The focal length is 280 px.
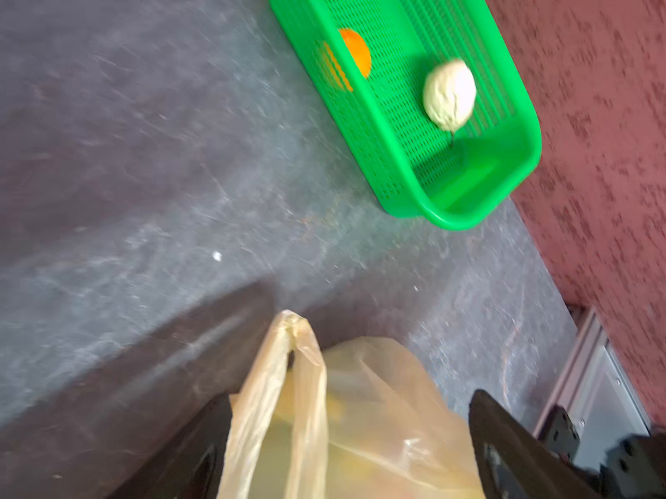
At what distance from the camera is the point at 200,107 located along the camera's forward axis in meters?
0.282

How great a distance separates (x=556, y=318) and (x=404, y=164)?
1.430 feet

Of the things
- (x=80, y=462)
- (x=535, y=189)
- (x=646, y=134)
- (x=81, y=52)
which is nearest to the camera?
(x=80, y=462)

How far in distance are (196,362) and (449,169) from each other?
389 millimetres

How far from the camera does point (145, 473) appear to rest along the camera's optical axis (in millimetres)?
63

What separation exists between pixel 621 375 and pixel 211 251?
76.1 cm

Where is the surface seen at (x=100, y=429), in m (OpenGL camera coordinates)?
(-0.167, -0.122, -0.214)

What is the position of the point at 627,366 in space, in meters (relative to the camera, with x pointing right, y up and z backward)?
(0.582, -0.216, -0.519)

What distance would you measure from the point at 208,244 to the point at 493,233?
0.410 m

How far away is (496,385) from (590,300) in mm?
314

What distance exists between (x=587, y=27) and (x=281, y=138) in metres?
0.431

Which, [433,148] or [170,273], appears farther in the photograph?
[433,148]

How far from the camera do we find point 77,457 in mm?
207

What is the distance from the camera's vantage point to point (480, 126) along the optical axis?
403mm

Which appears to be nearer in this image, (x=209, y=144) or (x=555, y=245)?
(x=209, y=144)

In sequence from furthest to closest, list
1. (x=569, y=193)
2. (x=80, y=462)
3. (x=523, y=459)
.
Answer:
(x=569, y=193) > (x=80, y=462) > (x=523, y=459)

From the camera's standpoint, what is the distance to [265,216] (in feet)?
0.951

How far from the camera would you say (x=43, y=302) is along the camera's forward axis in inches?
8.42

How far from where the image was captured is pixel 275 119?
0.313m

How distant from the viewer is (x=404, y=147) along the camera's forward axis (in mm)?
377

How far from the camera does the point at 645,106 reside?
34.2 cm

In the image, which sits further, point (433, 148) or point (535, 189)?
point (535, 189)

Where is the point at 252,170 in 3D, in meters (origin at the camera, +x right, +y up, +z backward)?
(-0.082, 0.076, -0.293)
